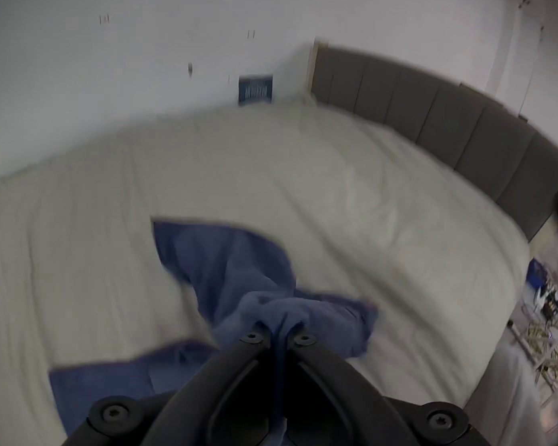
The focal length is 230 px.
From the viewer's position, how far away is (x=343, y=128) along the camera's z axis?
700mm

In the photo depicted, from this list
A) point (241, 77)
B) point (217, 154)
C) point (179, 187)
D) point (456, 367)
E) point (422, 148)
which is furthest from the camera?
point (241, 77)

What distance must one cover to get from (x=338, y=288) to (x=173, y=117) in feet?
2.647

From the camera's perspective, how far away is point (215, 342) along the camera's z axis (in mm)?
232

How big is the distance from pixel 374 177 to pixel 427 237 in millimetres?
191

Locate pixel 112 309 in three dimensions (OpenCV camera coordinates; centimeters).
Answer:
(-21.9, 11.3, 23.3)

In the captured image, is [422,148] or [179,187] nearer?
[179,187]

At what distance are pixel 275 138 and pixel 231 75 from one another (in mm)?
548

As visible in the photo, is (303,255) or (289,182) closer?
(303,255)

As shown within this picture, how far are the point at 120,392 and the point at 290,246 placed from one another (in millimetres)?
306

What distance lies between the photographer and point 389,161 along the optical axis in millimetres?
563

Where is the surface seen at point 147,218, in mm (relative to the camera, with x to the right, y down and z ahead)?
(-227, -8, 352)

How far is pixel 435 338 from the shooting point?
24.8 cm

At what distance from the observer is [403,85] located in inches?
23.61

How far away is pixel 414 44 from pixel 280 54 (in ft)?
4.008

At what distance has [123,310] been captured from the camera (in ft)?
0.777

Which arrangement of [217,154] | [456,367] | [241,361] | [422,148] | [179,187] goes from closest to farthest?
[241,361] → [456,367] → [179,187] → [217,154] → [422,148]

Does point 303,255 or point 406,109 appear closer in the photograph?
point 303,255

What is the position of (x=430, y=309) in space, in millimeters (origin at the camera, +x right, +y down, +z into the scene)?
(231, 133, 282)

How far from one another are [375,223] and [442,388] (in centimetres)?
30.4

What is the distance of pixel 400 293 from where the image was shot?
0.301 metres

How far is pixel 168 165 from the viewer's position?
1.556ft

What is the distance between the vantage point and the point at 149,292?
0.862 feet
